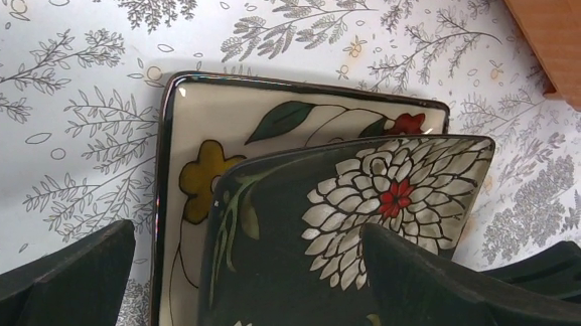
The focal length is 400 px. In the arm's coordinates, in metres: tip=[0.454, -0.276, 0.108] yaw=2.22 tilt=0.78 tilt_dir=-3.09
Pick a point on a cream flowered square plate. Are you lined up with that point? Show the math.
Cream flowered square plate: at (194, 140)
Spot straight below the gripper: (215, 207)
Error right in the picture: about 0.007 m (as if seen from straight overhead; perspective puts the point's pixel left of the landing spot)
Error up in the picture: about 0.025 m
Picture right, in the arm's axes = (cos(yaw), sin(yaw)) = (cos(2.22), sin(2.22)) = (-0.605, 0.797)
Picture up, in the arm's axes = (-sin(yaw), cos(yaw)) = (-0.797, -0.605)
Move = error right * picture right + error up * picture up = 0.007 * (-0.605, 0.797) + 0.025 * (-0.797, -0.605) = (-0.024, -0.010) m
Target = tip + move = (0.454, -0.276) + (-0.024, -0.010) = (0.430, -0.286) m
Length of the move = sqrt((-0.024)^2 + (-0.010)^2) = 0.026 m
Lined up (within 0.02 m)? 0.026 >= 0.02, so no
